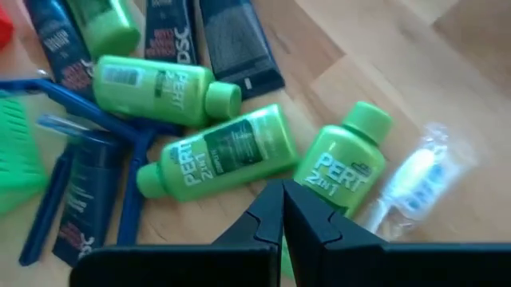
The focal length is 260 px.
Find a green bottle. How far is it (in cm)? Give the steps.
Position in the image: (343, 167)
Opposite edges: (319, 132), (380, 174)
Apparent size = sqrt((380 - 319)^2 + (174 - 132)^2) = 74 px
True size ≈ 3.7 cm
Depth = focal length * true size / apparent size = 260 * 3.7 / 74 = 13.0 cm
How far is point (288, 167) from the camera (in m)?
0.144
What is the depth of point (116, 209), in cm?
18.4
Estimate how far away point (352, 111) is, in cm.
13.5
